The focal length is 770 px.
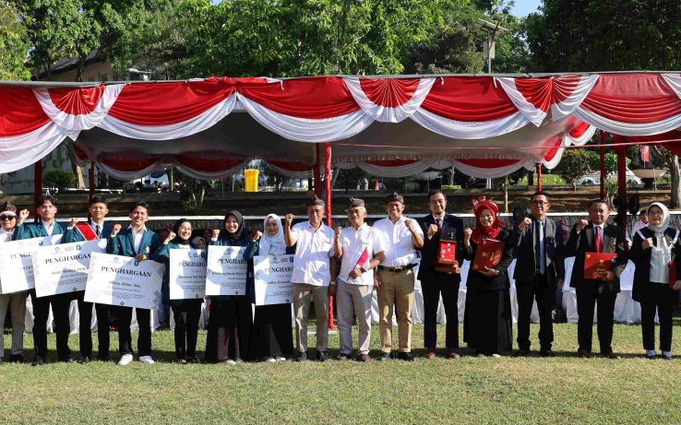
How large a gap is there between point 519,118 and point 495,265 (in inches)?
121

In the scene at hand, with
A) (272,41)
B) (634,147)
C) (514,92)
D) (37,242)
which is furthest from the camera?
(634,147)

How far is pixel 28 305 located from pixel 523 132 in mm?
7376

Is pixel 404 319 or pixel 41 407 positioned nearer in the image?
pixel 41 407

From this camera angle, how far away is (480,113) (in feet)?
31.4

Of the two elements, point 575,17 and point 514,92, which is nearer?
point 514,92

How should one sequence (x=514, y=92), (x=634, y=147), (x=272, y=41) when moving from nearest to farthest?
(x=514, y=92) < (x=272, y=41) < (x=634, y=147)

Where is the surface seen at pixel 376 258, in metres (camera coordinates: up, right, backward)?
(-0.41, 0.31, -6.94)

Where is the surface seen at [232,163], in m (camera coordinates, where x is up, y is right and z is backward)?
(0.92, -2.04, -14.41)

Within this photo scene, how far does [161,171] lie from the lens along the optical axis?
16989 mm

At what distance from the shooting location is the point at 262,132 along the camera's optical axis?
38.1 ft

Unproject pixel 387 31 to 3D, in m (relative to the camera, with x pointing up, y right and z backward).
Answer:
(4.45, 1.13, -19.06)

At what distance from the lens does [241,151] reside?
12.5 m

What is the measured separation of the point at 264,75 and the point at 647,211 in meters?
14.1

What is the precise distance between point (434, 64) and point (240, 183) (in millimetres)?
11009

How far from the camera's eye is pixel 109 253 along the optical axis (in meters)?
6.91

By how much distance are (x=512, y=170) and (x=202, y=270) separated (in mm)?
8729

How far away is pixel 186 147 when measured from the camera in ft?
40.2

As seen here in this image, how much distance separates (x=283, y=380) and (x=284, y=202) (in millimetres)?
18933

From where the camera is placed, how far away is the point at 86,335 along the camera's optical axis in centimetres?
684

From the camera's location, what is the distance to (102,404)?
5389 millimetres

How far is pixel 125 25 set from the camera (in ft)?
88.6

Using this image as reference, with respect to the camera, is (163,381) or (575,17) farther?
(575,17)
